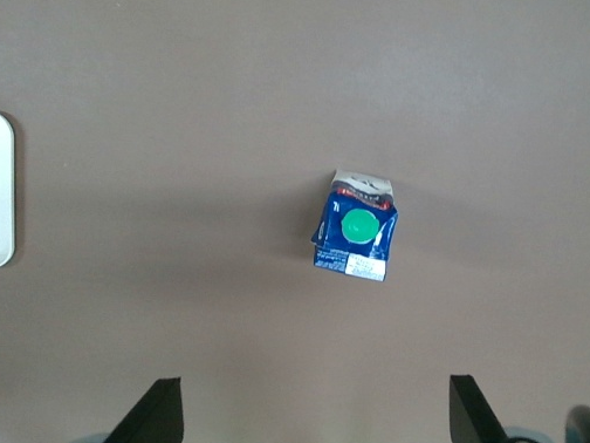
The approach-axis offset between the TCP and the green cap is 27.1 cm.
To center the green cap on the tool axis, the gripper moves 2.7 cm right and 2.4 cm up.
